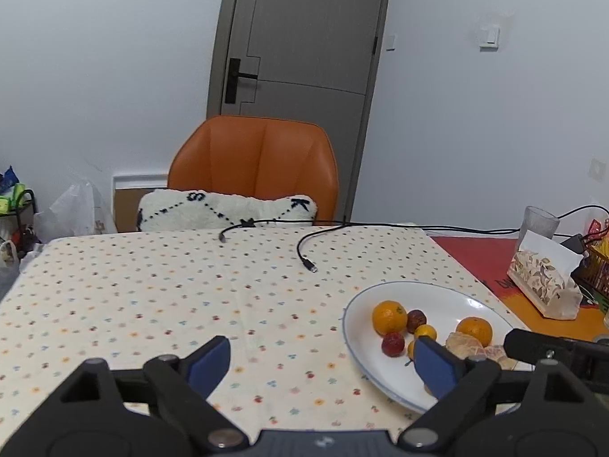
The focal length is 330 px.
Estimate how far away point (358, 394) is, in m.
0.285
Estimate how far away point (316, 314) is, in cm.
38.3
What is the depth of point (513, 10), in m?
0.769
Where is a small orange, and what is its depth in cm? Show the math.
Location: (388, 314)
Edges: (372, 318), (407, 318)
Size in pixels = 407 - 372 = 35 px
Actual size ≈ 3.7 cm
Depth = focal length * actual size / size in pixels = 330 * 3.7 / 35 = 34.9 cm
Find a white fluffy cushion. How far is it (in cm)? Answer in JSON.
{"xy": [164, 209], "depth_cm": 77.3}
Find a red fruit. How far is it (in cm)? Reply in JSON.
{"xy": [393, 343], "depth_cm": 32.4}
